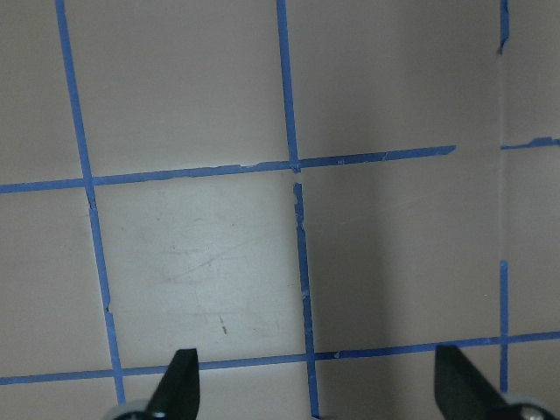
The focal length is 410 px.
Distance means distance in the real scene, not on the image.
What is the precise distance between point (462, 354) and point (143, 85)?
43.3cm

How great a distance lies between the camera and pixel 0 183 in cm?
47.5

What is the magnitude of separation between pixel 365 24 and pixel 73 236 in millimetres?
413

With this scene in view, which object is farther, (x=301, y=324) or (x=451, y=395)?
(x=301, y=324)

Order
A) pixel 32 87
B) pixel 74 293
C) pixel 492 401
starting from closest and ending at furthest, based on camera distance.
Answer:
pixel 492 401, pixel 32 87, pixel 74 293

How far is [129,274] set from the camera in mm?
493

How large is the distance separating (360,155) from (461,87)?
0.14m

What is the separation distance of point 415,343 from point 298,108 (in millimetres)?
320

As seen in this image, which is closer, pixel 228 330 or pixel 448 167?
pixel 448 167

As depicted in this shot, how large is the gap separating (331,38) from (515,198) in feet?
0.93

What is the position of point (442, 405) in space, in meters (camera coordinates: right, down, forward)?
(0.051, 0.064, 0.134)

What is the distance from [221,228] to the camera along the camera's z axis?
485 millimetres

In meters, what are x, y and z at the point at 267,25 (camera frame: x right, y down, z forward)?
(-0.022, -0.200, 0.447)

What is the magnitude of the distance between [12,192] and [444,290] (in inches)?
20.73

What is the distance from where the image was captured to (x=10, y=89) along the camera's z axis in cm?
45.7

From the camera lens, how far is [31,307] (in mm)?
499

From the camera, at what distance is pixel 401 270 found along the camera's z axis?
0.49 meters

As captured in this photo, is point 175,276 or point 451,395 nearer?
point 451,395

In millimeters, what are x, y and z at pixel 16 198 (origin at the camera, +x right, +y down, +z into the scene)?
(-317, -13, 477)

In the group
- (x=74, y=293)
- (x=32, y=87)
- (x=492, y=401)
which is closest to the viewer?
(x=492, y=401)

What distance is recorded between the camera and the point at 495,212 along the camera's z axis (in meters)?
0.48

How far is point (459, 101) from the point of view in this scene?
0.46 meters

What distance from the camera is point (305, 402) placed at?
1.704 feet
